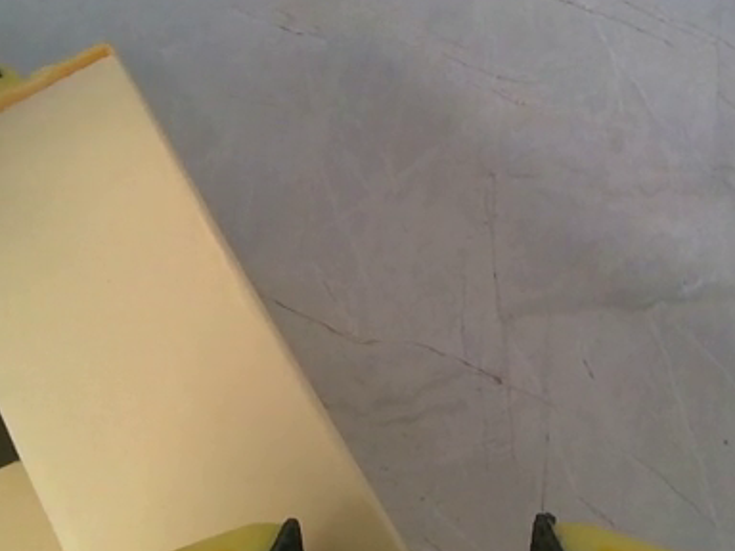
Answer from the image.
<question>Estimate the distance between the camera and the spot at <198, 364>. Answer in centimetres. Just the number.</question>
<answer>12</answer>
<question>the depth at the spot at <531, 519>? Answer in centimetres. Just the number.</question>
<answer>18</answer>
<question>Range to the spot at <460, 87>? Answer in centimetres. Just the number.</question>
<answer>22</answer>
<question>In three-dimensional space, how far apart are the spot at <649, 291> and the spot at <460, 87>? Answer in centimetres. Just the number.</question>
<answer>8</answer>
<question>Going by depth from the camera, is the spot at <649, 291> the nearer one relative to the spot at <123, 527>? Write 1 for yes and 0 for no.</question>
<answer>0</answer>
